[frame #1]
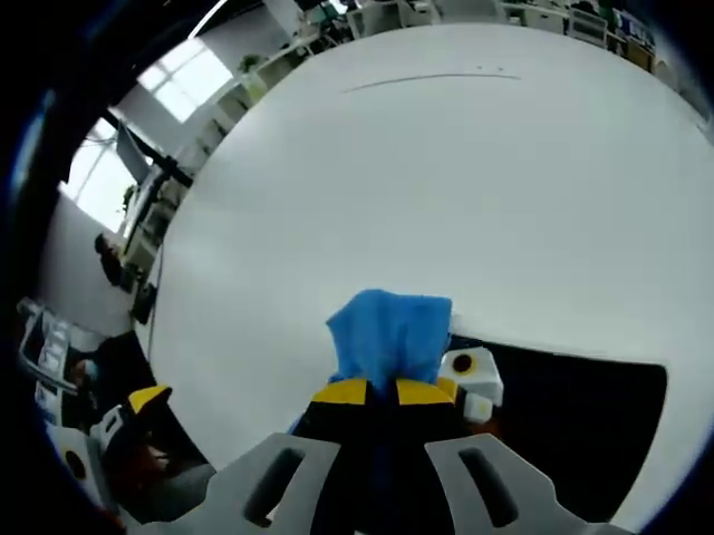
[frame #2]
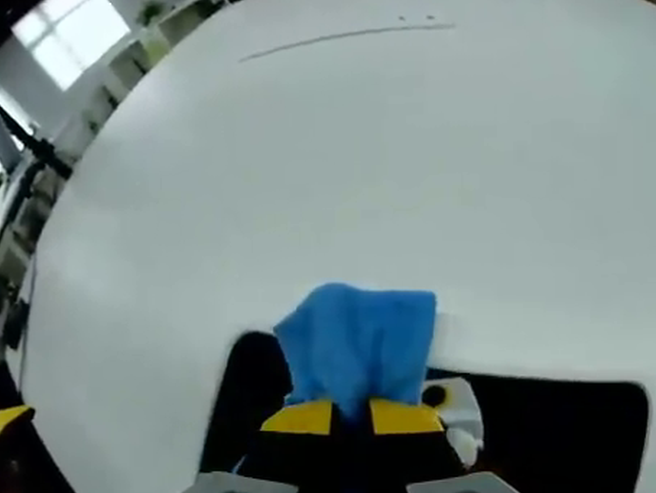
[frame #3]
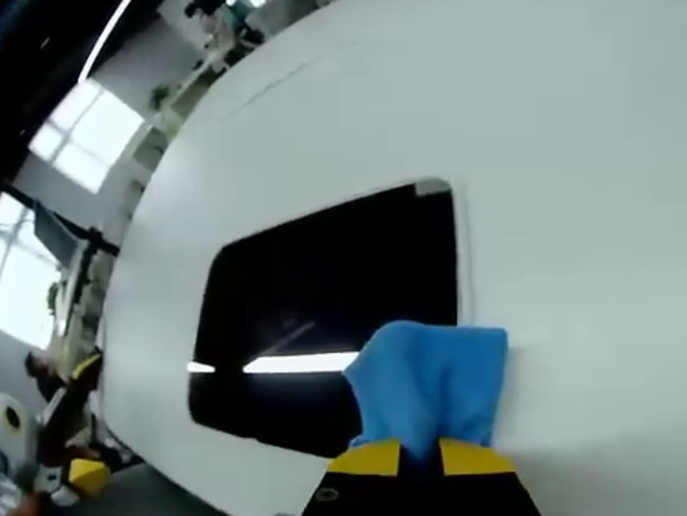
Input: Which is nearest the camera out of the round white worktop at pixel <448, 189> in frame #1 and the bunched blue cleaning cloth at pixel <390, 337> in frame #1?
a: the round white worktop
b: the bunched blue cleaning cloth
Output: b: the bunched blue cleaning cloth
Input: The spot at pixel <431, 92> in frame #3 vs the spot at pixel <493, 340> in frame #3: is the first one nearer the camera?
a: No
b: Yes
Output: a: No
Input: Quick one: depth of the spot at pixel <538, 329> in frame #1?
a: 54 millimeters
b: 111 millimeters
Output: b: 111 millimeters
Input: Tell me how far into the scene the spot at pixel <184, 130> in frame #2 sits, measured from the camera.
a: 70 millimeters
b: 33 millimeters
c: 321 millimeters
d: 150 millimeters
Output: c: 321 millimeters
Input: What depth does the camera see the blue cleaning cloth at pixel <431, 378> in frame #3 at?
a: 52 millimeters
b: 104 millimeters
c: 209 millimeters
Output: b: 104 millimeters
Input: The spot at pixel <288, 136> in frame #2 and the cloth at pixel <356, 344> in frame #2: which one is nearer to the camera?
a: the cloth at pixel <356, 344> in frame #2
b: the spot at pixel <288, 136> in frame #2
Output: a: the cloth at pixel <356, 344> in frame #2
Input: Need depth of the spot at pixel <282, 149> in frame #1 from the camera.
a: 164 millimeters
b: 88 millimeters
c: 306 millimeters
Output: c: 306 millimeters
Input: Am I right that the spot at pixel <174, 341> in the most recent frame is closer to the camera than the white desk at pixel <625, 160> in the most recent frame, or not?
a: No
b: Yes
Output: a: No
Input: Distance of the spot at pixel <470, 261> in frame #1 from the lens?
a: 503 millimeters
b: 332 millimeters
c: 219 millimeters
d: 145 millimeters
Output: d: 145 millimeters
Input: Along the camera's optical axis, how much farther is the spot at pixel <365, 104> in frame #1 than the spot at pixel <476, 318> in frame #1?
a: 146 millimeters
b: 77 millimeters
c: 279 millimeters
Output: a: 146 millimeters
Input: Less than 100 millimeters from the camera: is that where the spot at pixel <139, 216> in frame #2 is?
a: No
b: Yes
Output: a: No
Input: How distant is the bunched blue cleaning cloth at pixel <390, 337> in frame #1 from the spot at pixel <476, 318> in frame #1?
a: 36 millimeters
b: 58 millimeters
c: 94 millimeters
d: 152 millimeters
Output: b: 58 millimeters
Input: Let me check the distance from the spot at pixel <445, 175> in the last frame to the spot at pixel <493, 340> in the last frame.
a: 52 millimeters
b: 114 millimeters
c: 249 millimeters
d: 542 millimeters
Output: b: 114 millimeters
